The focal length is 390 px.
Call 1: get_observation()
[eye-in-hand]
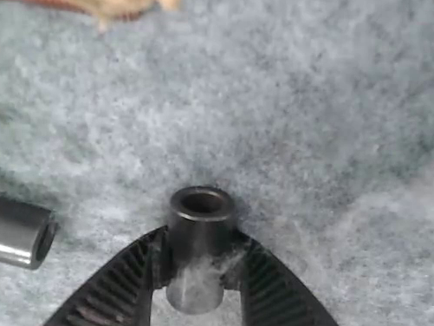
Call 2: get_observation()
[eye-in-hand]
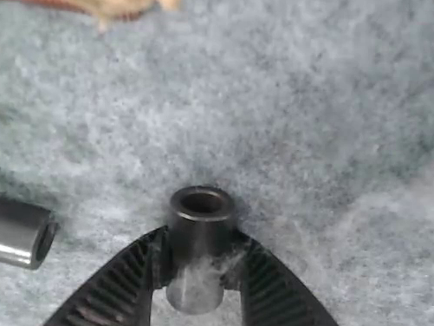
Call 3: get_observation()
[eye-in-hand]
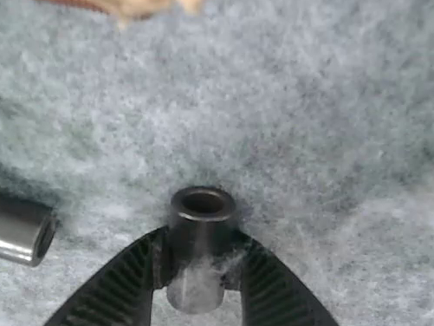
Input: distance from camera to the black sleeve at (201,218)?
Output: 100 mm
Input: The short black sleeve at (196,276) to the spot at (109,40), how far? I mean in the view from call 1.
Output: 65 mm
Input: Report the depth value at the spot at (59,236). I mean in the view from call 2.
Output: 123 mm
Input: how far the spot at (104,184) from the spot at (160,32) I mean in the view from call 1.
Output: 46 mm
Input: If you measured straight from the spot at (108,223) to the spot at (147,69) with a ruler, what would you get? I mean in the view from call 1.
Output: 49 mm
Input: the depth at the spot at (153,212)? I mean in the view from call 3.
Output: 118 mm
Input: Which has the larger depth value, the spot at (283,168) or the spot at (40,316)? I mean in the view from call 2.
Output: the spot at (40,316)
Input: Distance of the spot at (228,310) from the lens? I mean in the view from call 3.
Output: 132 mm
